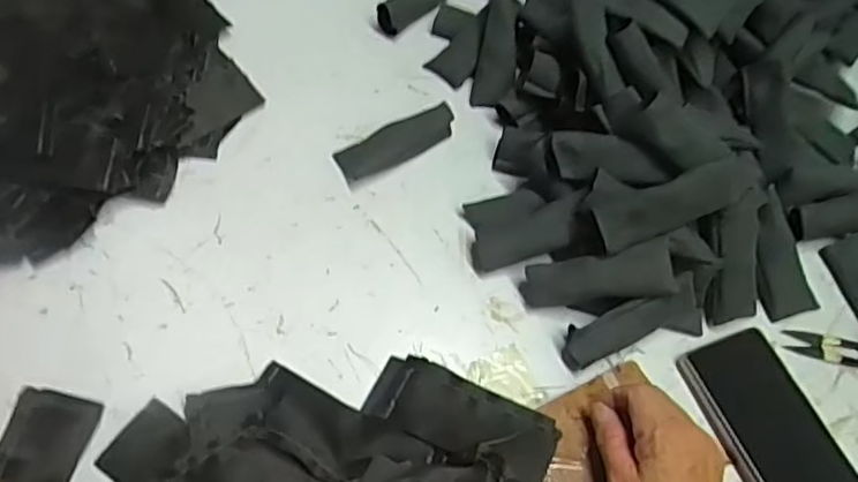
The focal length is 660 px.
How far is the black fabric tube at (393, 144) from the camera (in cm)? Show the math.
Edge pixels: (340, 171), (453, 114)
Real size: about 10.9 cm
Size in pixels = sqrt((453 - 340)^2 + (171 - 114)^2) = 127 px
Depth = focal length * real size / size in pixels = 660 * 10.9 / 127 = 56.6 cm
